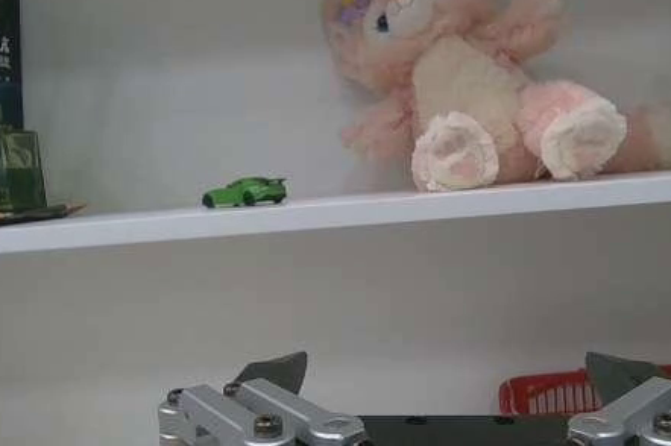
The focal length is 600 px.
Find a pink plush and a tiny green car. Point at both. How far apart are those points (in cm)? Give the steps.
Pink plush: pixel (460, 82), depth ≈ 56.0 cm
Tiny green car: pixel (245, 191), depth ≈ 51.2 cm
Gap across the image ≈ 21.6 cm
Depth gap = 56.0 - 51.2 = 4.8 cm
Total distance = √(gap across the image² + depth gap²) = √(21.6² + 4.8²) = 22.1 cm
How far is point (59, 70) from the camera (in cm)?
67.8
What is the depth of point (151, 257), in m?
0.697
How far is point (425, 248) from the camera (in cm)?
69.2
